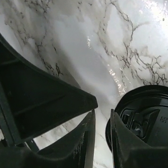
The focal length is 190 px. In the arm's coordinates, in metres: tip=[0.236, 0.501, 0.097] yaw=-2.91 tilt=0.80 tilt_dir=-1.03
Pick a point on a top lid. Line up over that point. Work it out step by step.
Top lid: at (161, 121)
Spot straight below the gripper: (116, 105)
Offset right in the picture ≈ 0.044 m
Offset up in the picture ≈ -0.014 m
Picture right, in the arm's axes = (cos(yaw), sin(yaw)) = (cos(-2.91), sin(-2.91)) = (-0.973, -0.230)
Picture up, in the arm's axes = (-sin(yaw), cos(yaw)) = (0.230, -0.973)
Move = offset right * picture right + offset up * picture up = 0.044 * (-0.973, -0.230) + (-0.014) * (0.230, -0.973) = (-0.046, 0.004) m
New position = tip + move = (0.236, 0.501) + (-0.046, 0.004) = (0.190, 0.505) m
Length of the move = sqrt((-0.046)^2 + 0.004^2) = 0.046 m
Lined up before moving (within 0.02 m)? 0.046 >= 0.02, so no
